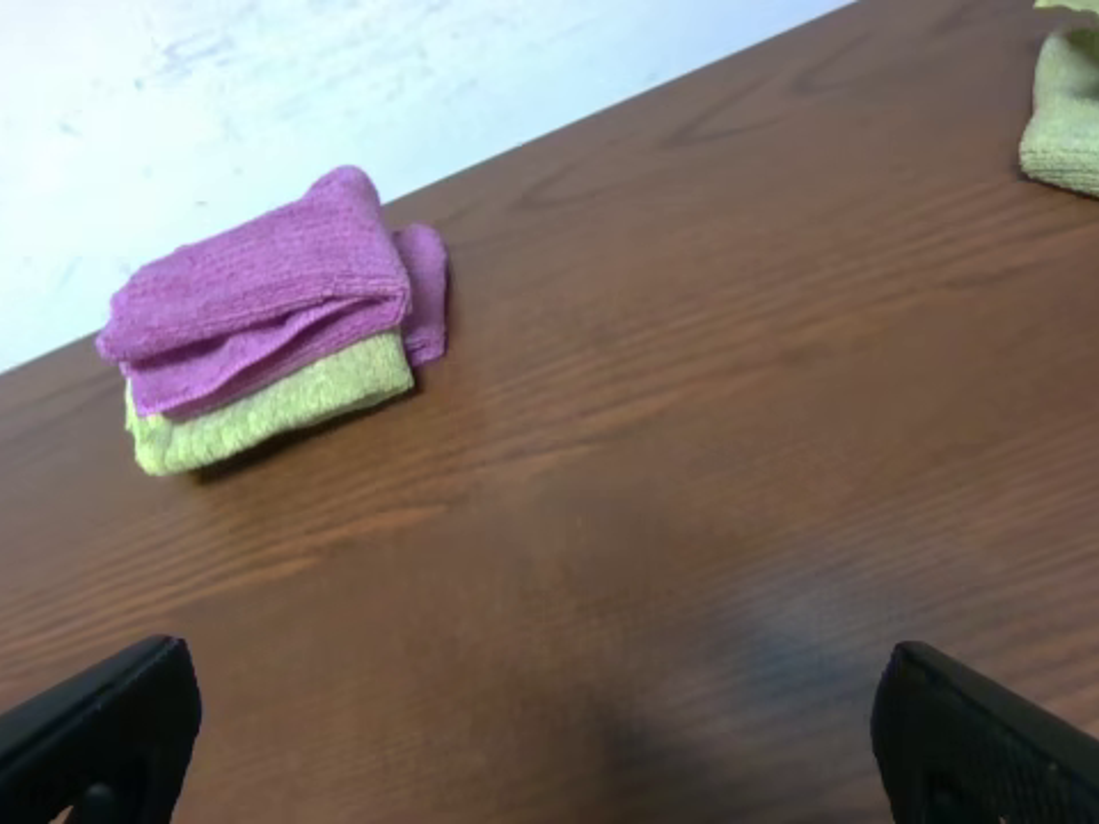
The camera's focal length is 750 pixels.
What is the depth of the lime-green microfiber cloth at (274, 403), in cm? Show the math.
Real span ≈ 14.1 cm
Endpoints: (133, 434), (410, 374)
Span in pixels = √((410 - 133)² + (434 - 374)²) = 283 px
Distance = focal length · real span / span in pixels = 750 · 14.1 / 283 = 37.4 cm
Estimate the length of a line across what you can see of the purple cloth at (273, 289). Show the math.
Real span ≈ 19.2 cm
Endpoints: (105, 329), (443, 250)
Span in pixels = √((443 - 105)² + (329 - 250)²) = 347 px
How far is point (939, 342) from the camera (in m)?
0.303
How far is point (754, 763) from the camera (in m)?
0.214
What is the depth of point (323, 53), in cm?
53.8
